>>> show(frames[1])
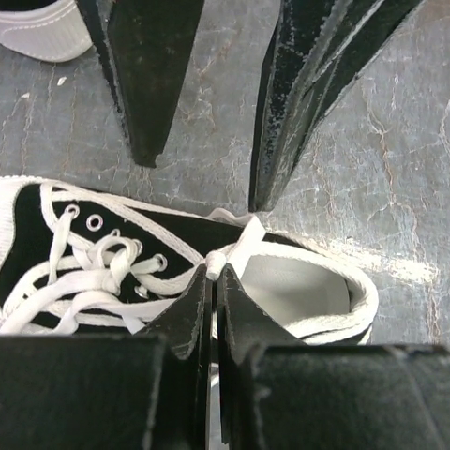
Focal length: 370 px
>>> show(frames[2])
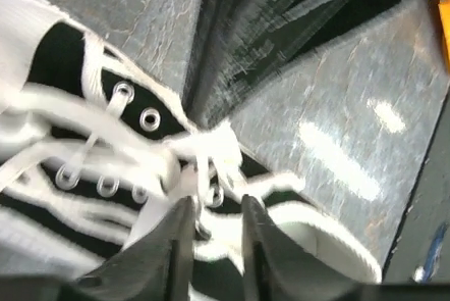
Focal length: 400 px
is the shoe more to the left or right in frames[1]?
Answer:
left
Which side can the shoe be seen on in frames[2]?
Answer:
left
